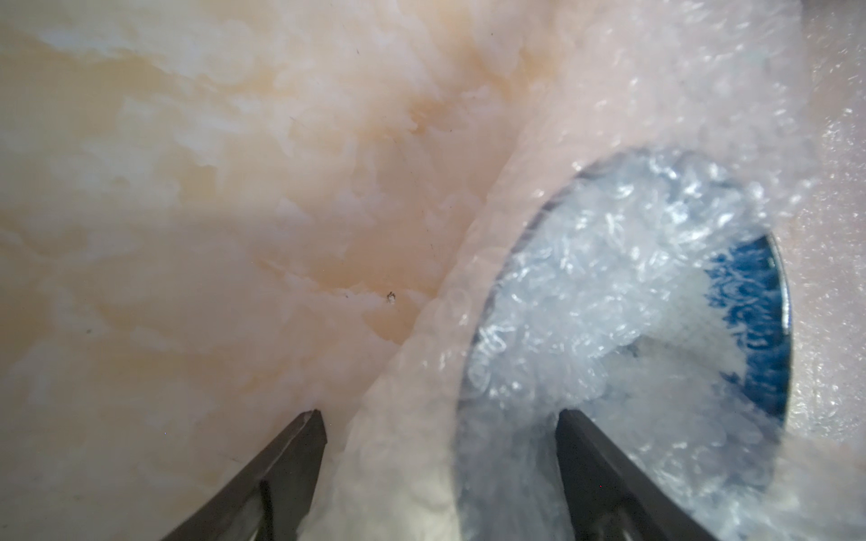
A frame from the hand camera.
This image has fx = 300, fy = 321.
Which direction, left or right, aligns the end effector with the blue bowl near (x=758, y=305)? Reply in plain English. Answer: Right, that's it.
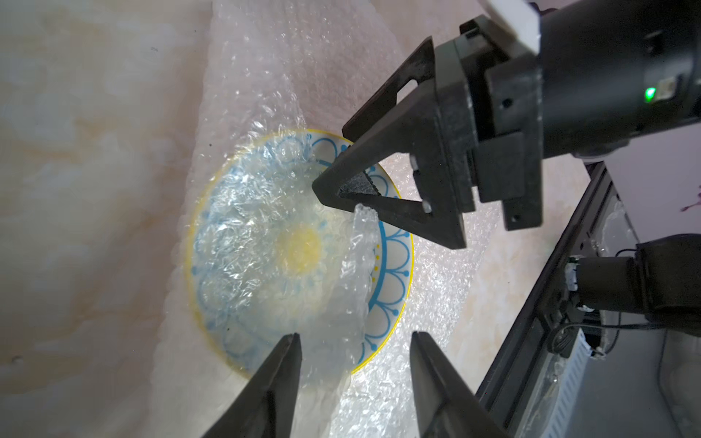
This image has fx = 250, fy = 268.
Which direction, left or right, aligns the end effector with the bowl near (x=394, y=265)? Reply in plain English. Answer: Right, that's it.
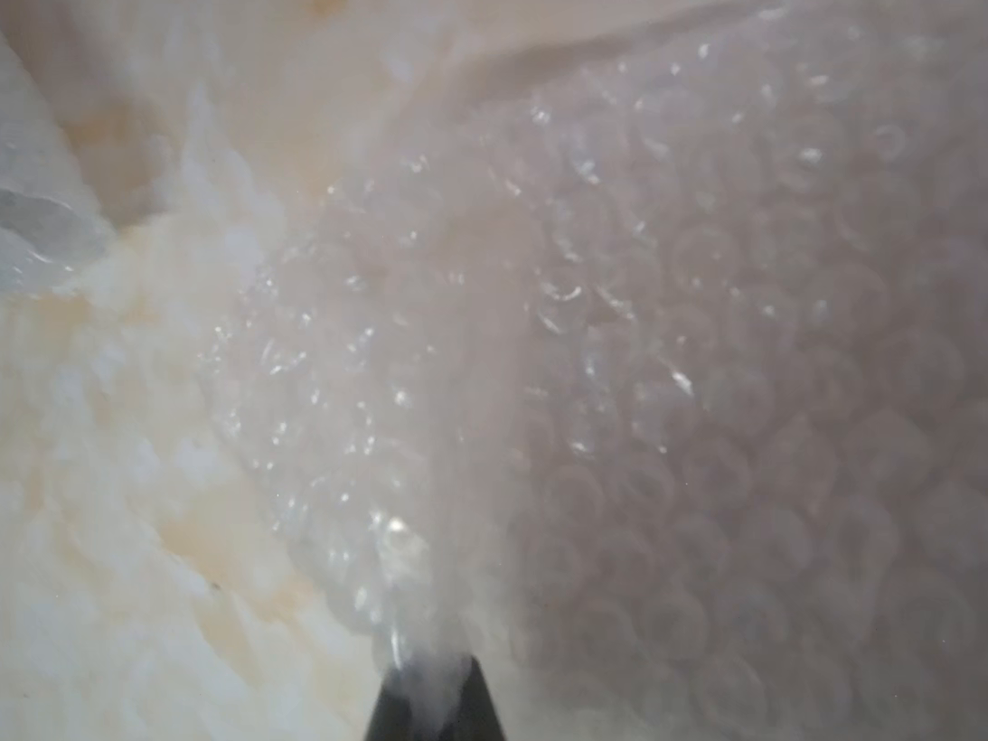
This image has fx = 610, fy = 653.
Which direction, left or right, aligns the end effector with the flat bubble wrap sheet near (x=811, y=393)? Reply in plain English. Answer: Right, that's it.
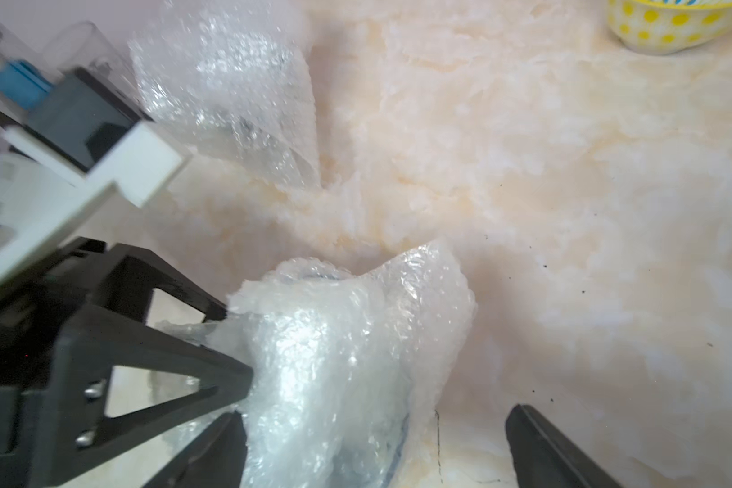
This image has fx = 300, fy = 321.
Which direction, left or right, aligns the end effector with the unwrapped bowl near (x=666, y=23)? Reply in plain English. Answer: Right, that's it.
